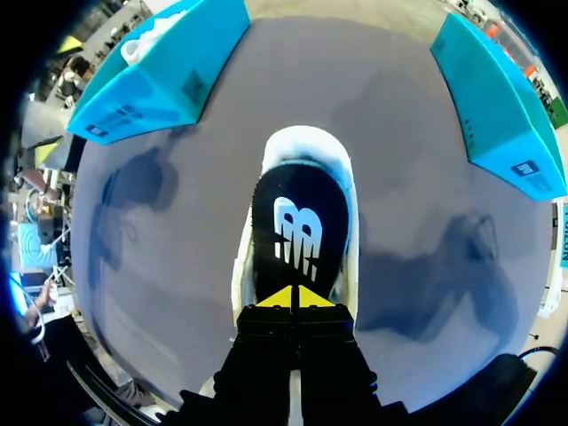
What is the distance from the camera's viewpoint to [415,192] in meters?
0.19

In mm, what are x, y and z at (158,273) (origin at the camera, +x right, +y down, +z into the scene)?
(-203, 82, 211)

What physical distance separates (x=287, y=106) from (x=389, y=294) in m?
0.26

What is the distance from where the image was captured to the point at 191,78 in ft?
0.54

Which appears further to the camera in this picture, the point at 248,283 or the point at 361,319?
the point at 361,319

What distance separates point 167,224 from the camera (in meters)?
0.21

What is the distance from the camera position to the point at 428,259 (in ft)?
0.60

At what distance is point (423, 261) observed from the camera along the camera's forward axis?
0.603 ft

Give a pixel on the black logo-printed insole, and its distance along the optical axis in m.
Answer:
(297, 231), 0.104 m

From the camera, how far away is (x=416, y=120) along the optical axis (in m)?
0.19

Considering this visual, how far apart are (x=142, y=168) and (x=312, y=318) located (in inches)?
12.95

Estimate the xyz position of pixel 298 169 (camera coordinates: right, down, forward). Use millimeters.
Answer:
(1, -25, 93)

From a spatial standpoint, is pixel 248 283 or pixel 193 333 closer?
pixel 248 283

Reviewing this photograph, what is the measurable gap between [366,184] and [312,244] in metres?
0.12

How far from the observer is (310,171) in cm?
9.2

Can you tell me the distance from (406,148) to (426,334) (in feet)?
0.83

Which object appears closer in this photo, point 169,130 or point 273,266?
point 273,266

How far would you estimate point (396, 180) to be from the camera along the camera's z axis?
0.631 ft
